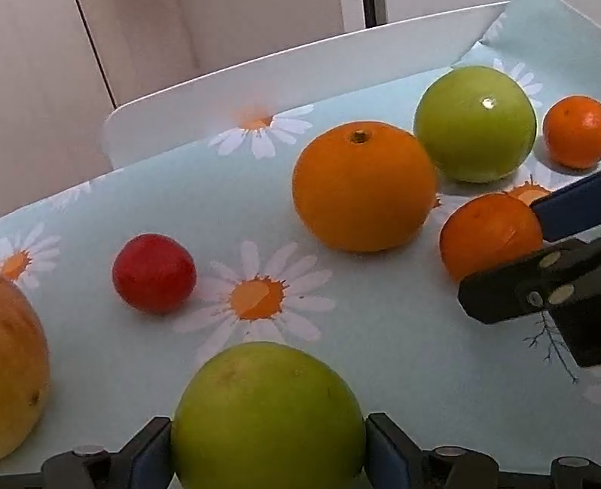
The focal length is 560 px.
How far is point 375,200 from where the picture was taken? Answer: 0.212 m
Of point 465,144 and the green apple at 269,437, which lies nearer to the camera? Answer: The green apple at 269,437
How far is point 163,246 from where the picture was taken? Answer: 0.219 m
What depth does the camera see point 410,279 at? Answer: 0.222 m
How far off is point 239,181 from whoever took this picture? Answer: 0.283 m
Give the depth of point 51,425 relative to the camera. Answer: 0.190 m
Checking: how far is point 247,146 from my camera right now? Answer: 0.304 m
